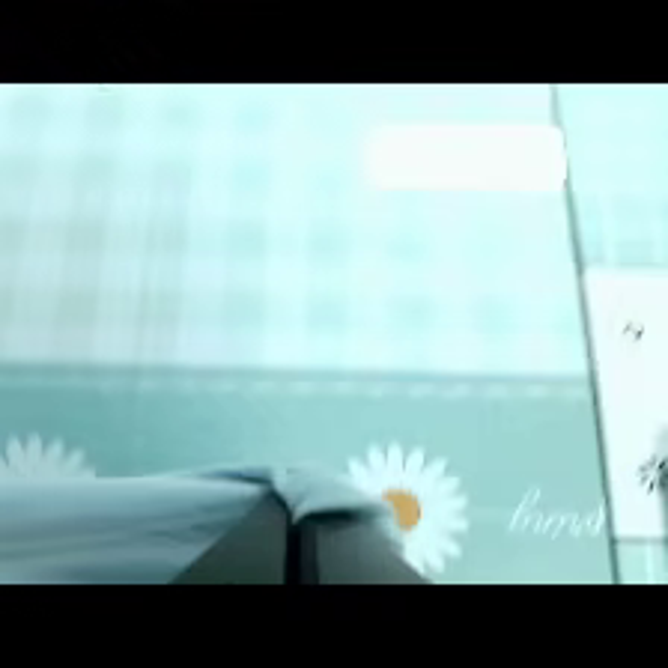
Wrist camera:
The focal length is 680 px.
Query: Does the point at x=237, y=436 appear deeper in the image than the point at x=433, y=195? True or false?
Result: false
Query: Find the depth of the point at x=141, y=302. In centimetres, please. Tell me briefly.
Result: 66.5cm, roughly.
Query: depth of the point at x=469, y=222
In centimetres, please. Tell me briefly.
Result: Roughly 69.9cm.
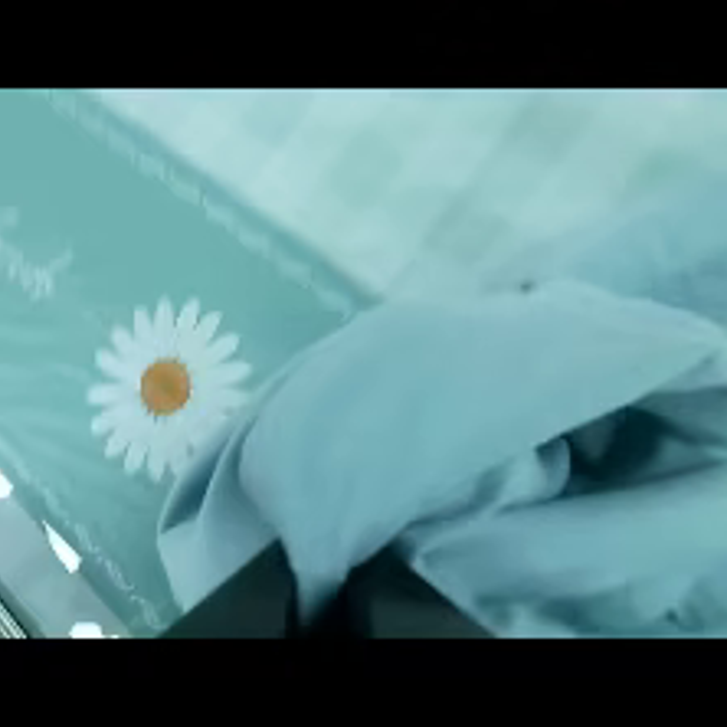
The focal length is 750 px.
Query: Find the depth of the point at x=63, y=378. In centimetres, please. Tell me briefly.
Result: 50.6cm, roughly.
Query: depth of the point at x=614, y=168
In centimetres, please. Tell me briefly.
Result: Roughly 43.4cm.
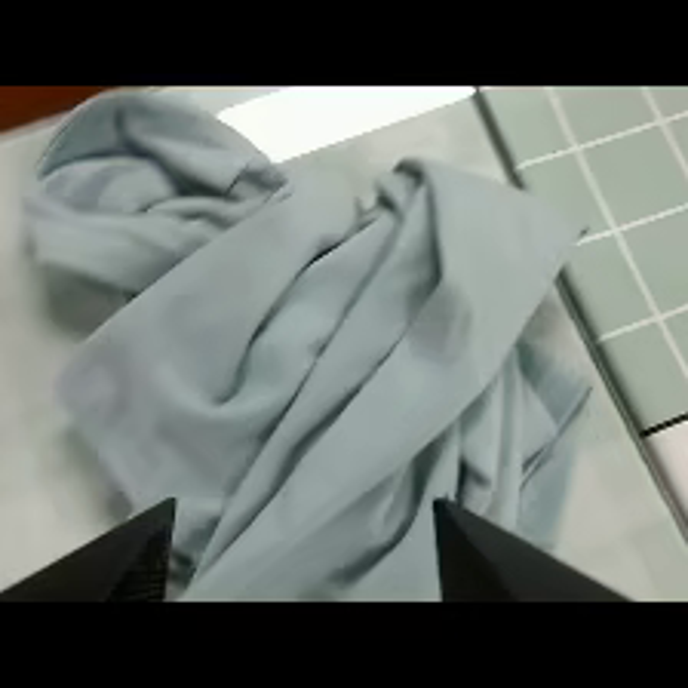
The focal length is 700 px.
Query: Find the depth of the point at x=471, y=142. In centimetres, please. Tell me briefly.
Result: 37.2cm, roughly.
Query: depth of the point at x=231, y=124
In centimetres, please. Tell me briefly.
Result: Roughly 38.2cm.
